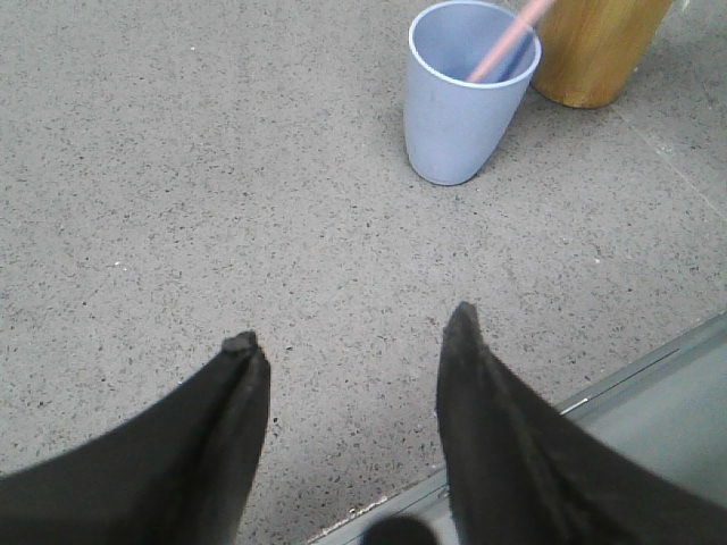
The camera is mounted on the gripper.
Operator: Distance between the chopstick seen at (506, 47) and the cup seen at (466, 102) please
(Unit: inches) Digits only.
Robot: 2.1
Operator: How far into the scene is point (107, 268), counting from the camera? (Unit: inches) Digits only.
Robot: 14.1
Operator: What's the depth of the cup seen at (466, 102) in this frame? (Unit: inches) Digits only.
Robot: 12.6
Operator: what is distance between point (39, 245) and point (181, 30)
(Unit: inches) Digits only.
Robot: 9.0
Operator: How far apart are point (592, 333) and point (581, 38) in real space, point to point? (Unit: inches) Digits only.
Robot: 8.5
